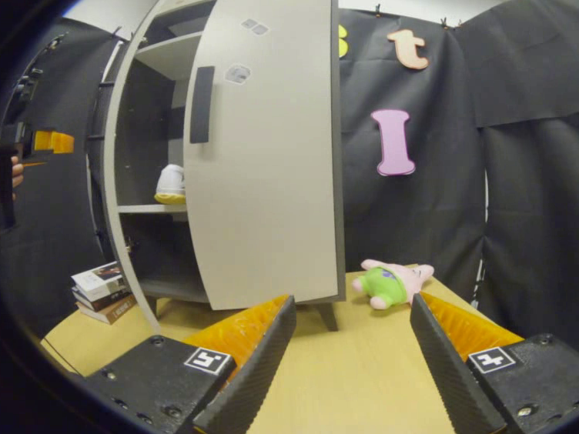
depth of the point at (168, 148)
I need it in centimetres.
72.4 cm or so.
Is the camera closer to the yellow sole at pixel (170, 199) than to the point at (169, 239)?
yes
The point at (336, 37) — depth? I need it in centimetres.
The camera is 36.8 cm from the point at (336, 37).
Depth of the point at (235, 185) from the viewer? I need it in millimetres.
Close to 397 mm.
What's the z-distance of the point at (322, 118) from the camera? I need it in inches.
The camera is 15.9 in from the point at (322, 118).
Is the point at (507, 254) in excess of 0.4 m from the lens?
yes
